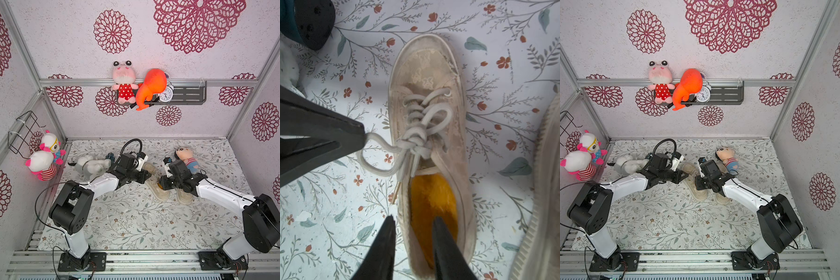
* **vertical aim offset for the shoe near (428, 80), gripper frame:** up by 6.1 cm
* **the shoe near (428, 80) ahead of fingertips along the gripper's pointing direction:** 13.1 cm
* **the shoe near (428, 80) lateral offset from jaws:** right by 1.5 cm
